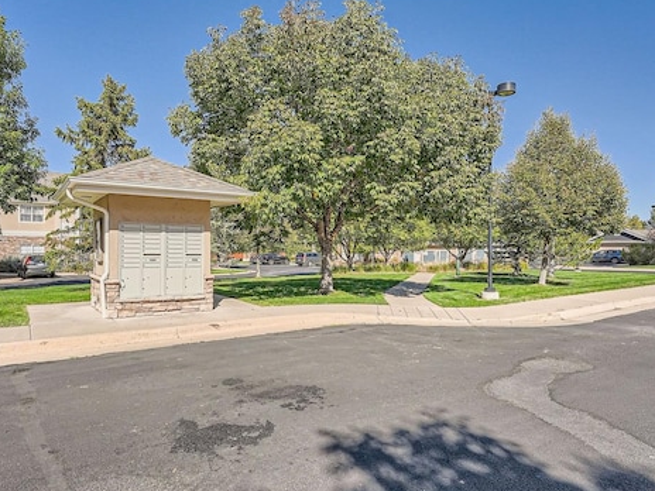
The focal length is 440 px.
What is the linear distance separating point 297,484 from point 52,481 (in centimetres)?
178

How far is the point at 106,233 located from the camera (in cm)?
996

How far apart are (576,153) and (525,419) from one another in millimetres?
18720

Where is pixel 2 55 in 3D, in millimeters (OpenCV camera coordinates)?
(-13443, -7851, 17612)

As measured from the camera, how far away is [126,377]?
576 cm

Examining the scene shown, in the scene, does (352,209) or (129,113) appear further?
(129,113)

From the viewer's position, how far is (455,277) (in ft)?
82.0

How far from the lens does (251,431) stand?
13.5 feet

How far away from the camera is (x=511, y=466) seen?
3.54 metres

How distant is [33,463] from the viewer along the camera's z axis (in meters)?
3.44

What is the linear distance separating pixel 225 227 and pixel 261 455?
33.9 meters

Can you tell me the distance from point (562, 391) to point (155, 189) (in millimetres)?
8595

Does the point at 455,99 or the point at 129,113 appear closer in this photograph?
the point at 455,99

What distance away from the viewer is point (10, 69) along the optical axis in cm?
1839

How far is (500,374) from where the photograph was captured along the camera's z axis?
6160mm

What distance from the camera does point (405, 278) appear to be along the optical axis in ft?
79.6

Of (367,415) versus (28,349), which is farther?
(28,349)

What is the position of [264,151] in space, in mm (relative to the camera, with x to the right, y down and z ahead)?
(-1662, -2478, 11577)

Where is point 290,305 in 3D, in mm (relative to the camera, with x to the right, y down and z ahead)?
(-1034, 1625, 12125)

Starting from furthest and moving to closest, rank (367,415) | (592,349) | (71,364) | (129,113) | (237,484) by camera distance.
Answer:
(129,113) → (592,349) → (71,364) → (367,415) → (237,484)

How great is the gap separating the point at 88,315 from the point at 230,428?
7616 mm

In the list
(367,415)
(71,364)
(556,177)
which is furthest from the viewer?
(556,177)

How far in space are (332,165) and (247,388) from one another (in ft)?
24.4
